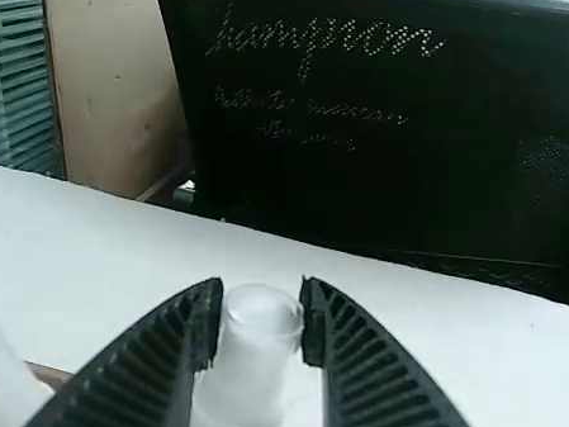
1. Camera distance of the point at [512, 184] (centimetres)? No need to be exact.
53 cm
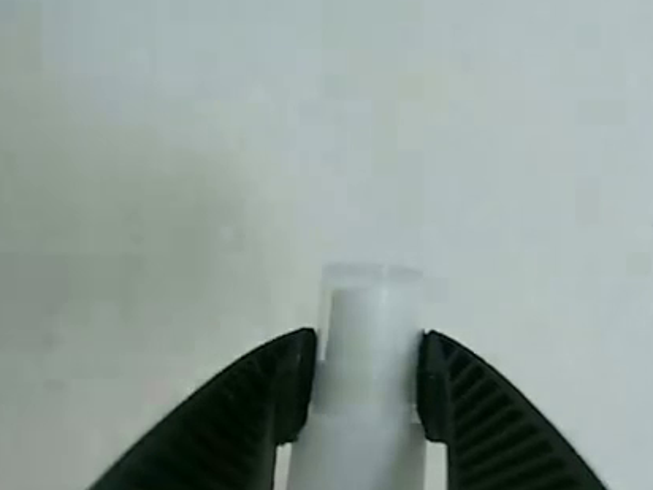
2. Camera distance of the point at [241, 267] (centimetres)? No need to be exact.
23 cm
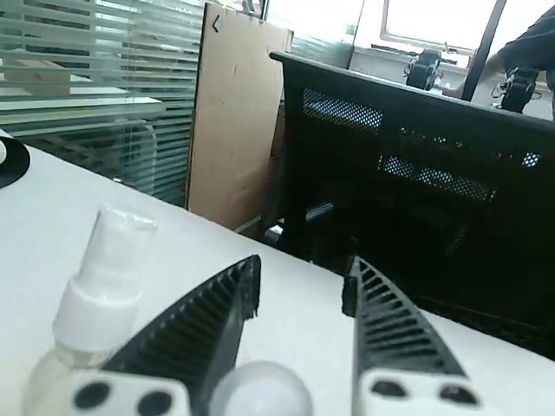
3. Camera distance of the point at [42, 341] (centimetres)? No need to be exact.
26 cm
